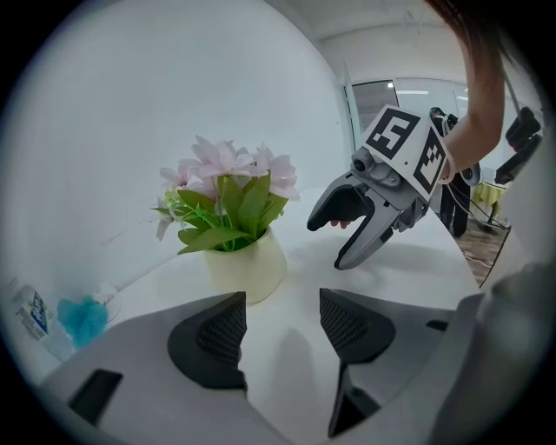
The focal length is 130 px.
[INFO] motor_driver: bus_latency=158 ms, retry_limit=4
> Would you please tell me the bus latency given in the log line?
The bus latency is 158 ms.
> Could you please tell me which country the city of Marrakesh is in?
Morocco
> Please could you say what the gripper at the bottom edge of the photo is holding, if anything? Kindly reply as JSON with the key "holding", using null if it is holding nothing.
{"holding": null}
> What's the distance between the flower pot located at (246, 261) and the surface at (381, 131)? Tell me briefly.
Close to 209 mm.
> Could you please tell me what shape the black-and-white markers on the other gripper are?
The markers are square.
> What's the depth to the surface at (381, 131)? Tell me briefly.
Roughly 105 mm from the viewpoint.
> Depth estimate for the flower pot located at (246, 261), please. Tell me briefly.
It's roughly 138 mm from the lens.
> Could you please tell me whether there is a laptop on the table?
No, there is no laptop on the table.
